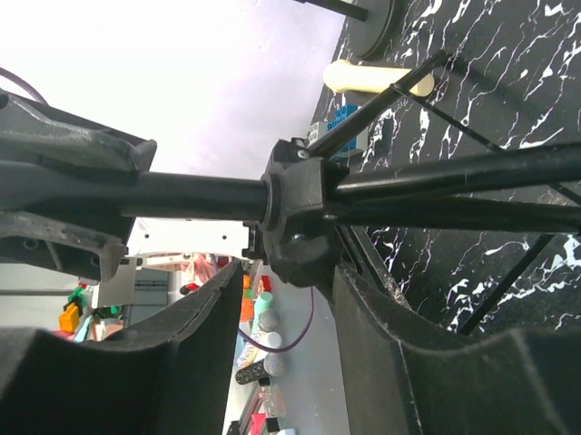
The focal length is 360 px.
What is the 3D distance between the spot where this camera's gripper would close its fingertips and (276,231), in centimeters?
1.6

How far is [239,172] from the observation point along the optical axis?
33.04 inches

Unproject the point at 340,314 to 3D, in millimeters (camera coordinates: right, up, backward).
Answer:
(16, -30, -112)

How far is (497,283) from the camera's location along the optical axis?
1.019ft

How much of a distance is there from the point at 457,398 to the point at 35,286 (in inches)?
141.37

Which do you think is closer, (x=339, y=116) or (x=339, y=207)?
(x=339, y=207)

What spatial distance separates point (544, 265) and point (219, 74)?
2.039ft

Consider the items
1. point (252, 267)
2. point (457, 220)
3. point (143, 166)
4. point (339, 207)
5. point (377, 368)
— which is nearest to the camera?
point (377, 368)

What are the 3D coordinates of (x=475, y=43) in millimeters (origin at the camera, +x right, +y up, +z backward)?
(184, 177, -352)

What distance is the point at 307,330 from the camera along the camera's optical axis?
2.230 feet

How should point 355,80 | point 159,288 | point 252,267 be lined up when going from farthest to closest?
point 159,288, point 252,267, point 355,80

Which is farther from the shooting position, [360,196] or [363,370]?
[360,196]

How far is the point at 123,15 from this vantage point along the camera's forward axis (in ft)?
1.950

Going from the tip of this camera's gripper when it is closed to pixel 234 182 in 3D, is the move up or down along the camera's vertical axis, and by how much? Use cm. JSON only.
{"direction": "up", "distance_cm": 3.6}

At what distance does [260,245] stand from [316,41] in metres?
0.423

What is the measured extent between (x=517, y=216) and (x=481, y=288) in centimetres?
15.9

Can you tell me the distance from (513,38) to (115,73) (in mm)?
628

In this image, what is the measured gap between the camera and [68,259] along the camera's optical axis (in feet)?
0.567

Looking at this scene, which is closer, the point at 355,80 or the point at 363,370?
the point at 363,370

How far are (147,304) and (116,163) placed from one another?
2.806 metres

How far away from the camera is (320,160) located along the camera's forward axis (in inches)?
5.28

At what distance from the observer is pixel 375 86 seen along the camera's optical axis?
47.1 cm

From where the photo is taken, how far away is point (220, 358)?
0.094 meters

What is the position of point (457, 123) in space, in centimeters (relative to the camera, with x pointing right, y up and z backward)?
(17.2, 10.1, -36.4)

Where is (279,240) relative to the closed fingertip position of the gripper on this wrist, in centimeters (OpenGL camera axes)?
(-0.3, 1.2, 0.3)

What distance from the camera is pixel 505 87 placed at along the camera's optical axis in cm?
31.7

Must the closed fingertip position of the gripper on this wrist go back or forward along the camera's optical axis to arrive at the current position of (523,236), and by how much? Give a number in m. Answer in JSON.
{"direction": "forward", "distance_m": 0.142}
